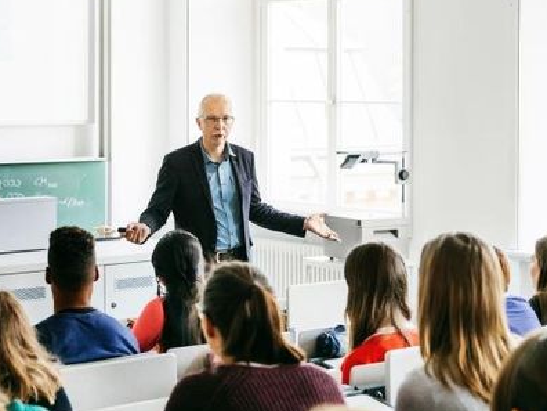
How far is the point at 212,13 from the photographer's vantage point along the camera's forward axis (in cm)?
845

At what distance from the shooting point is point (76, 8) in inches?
315

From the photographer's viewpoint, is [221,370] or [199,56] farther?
[199,56]

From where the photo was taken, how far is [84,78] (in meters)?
8.08

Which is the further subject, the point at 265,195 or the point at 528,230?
the point at 265,195

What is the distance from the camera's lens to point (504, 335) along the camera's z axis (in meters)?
3.29

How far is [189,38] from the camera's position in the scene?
837 centimetres

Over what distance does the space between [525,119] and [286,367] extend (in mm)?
3947

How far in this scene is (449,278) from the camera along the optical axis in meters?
3.29

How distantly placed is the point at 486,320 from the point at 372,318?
0.61 metres

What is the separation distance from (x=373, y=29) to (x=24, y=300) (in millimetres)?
2927

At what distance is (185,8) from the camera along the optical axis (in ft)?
27.4

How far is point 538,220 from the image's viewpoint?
6620 millimetres

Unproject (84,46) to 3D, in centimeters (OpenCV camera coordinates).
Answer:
(-121, -102, 808)

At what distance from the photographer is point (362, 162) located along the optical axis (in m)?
7.24

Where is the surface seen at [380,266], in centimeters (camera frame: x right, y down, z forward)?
(32, 18, 380)

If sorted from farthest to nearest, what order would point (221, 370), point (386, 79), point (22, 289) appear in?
point (386, 79) > point (22, 289) > point (221, 370)

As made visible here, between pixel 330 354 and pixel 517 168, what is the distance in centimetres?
253

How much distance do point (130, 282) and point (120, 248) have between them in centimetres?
27

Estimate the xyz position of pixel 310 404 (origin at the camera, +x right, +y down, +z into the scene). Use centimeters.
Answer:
(8, 43, 281)

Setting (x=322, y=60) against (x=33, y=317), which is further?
(x=322, y=60)

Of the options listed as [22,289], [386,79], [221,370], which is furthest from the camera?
[386,79]

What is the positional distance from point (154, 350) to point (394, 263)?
1.03m
